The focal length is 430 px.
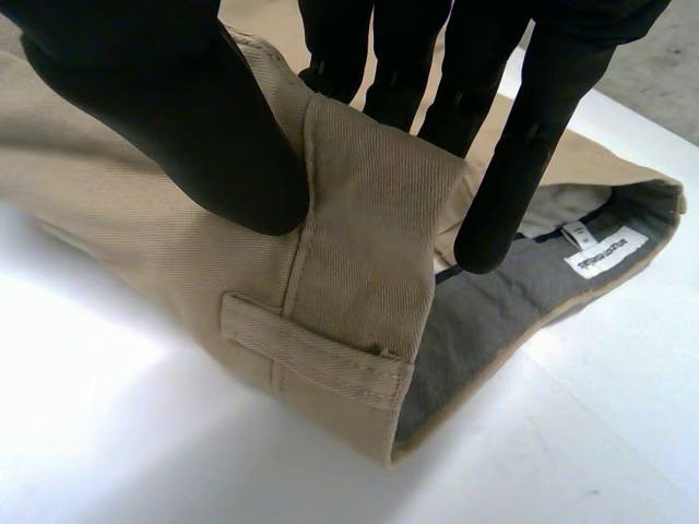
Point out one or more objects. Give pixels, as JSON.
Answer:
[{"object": "waistband", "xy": [362, 240]}]

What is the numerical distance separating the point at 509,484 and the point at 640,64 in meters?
0.627

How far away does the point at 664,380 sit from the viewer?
0.205 m

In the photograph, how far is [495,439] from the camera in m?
0.157

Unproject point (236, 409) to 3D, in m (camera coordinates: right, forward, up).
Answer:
(-0.035, 0.138, -0.049)

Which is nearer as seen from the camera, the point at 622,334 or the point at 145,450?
the point at 145,450

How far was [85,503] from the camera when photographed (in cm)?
11.0

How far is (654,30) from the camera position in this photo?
54.0 centimetres

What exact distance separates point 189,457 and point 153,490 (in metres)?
0.012

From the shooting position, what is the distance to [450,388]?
0.165m

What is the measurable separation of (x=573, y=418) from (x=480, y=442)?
0.156 feet

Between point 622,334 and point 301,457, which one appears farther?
point 622,334

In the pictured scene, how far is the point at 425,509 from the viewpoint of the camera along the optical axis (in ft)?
0.440

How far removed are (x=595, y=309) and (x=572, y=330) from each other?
28 mm

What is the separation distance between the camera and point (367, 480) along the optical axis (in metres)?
0.135

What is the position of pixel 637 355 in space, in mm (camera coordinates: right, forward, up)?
(145, 211, -48)

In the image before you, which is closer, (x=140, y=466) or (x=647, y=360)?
(x=140, y=466)

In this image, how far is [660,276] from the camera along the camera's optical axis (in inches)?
10.63
